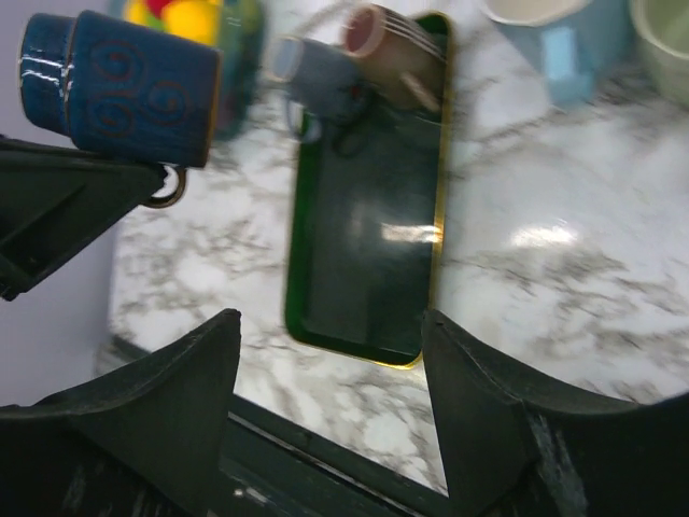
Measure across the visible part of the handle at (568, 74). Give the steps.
Real size ≈ 4.2 cm
Edge pixels: (555, 27), (576, 102)
Size in pixels = √((576 - 555)² + (102 - 27)²) = 78 px
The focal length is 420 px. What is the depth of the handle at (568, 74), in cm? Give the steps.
Distance from the camera = focal length · real size / size in pixels = 420 · 4.2 / 78 = 22.6 cm
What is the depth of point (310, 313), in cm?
46.6
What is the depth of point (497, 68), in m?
0.35
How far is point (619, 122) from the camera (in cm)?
29.3
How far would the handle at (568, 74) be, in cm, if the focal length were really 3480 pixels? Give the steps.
Distance from the camera = focal length · real size / size in pixels = 3480 · 4.2 / 78 = 187.4 cm
